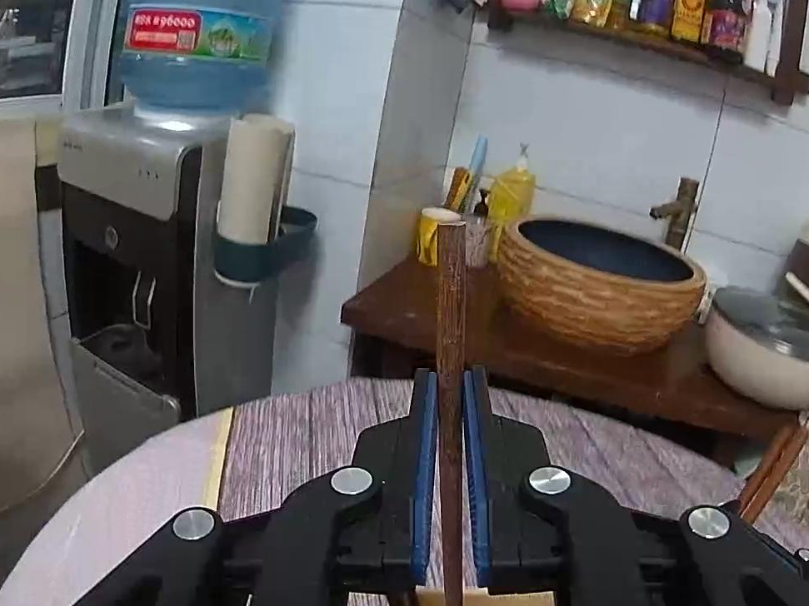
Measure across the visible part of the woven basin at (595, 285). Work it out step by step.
Actual size ≈ 33.6 cm
Edges: (498, 256), (690, 316)
Size in pixels = √((690 − 498)² + (316 − 256)²) = 201 px
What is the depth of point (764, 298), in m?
0.807
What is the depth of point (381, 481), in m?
0.079
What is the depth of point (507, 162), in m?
1.149
